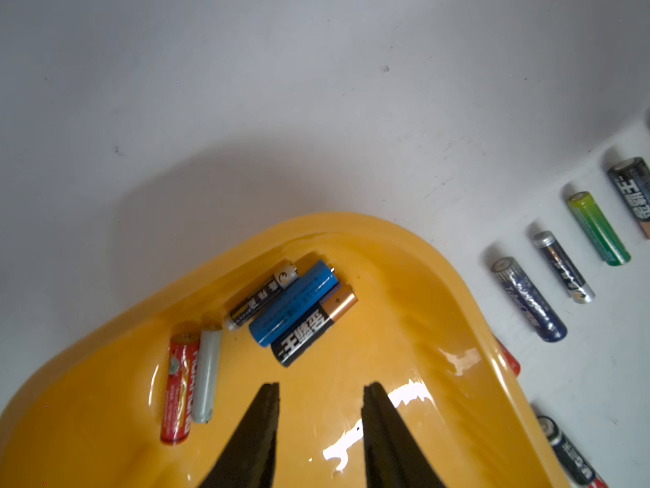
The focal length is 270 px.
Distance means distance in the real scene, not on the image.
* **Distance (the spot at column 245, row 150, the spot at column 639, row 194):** 0.217m.
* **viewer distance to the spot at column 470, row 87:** 0.152m.
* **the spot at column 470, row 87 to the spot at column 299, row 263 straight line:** 0.132m.
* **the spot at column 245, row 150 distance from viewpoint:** 0.146m.
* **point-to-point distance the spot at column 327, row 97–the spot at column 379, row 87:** 0.029m.
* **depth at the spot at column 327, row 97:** 0.148m.
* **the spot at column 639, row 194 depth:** 0.151m.
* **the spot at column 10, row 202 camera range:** 0.140m.
